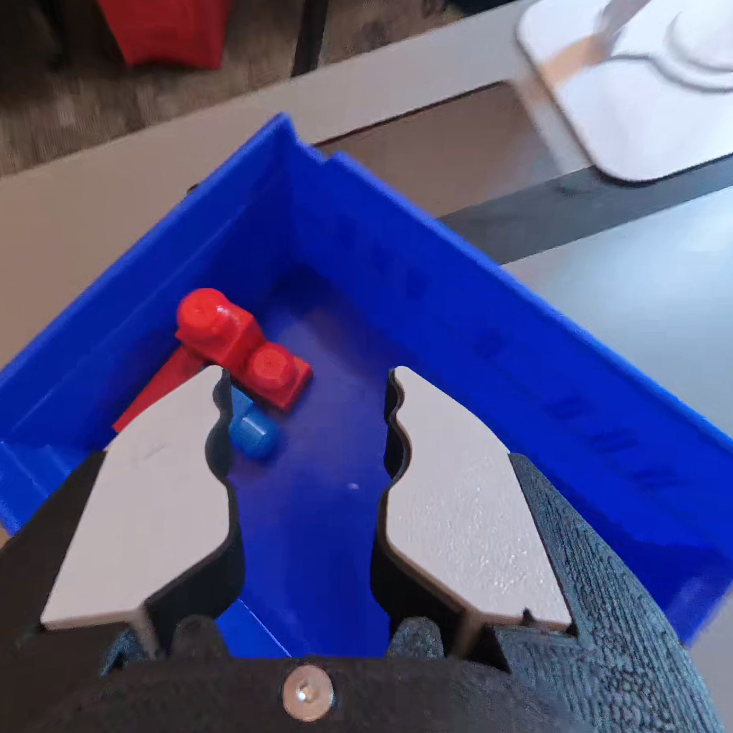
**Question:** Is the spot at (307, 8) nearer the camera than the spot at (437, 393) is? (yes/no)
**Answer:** No.

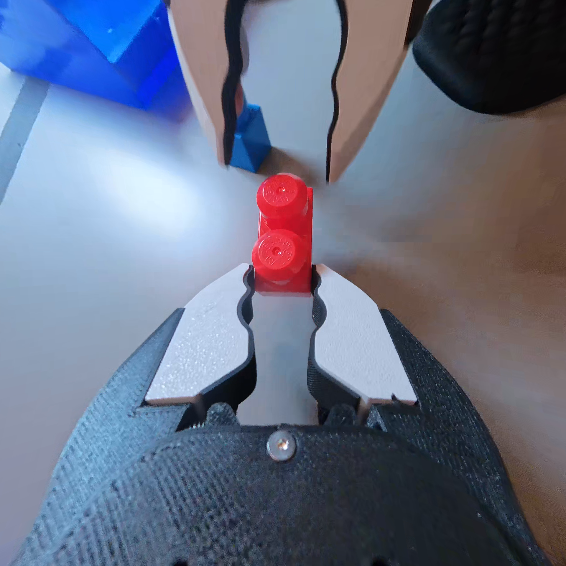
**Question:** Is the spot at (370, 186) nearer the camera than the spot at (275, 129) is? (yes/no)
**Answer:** Yes.

